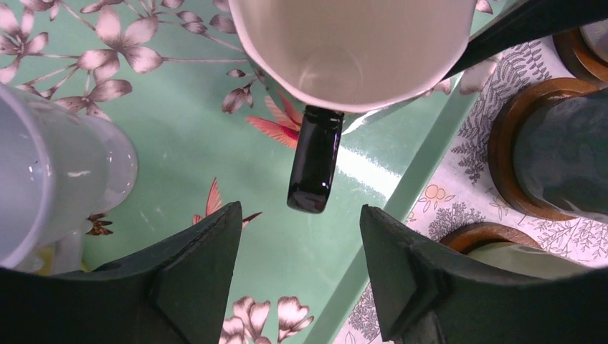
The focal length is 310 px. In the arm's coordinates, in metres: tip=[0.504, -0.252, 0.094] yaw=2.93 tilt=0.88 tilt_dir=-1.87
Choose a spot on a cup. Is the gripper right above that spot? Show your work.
Cup: pixel (43, 186)
Going straight down, the gripper lands at: (301, 214)
Error right in the picture ≈ -0.096 m
Error up in the picture ≈ 0.014 m
Picture right, in the arm's axes = (cos(yaw), sin(yaw)) = (cos(2.93), sin(2.93)) = (-0.978, 0.210)
Picture up, in the arm's axes = (-sin(yaw), cos(yaw)) = (-0.210, -0.978)
Move = error right × picture right + error up × picture up = -0.096 × (-0.978, 0.210) + 0.014 × (-0.210, -0.978) = (0.091, -0.034) m
Target = tip + move = (0.504, -0.252) + (0.091, -0.034) = (0.595, -0.286) m
Distance to move = √(0.091² + (-0.034)²) = 0.097 m
Lined up (within 0.02 m)? 0.097 ≥ 0.02, so no
